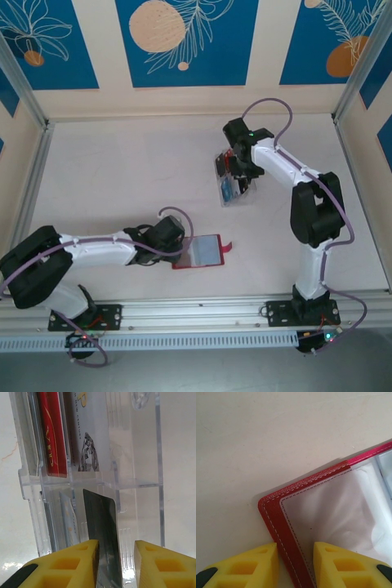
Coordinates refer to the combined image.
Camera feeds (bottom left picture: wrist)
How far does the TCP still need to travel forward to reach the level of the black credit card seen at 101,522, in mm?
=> 7 millimetres from the fingertips.
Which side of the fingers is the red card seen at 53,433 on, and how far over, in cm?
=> Around 4.3 centimetres left.
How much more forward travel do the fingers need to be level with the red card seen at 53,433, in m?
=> Approx. 0.043 metres.
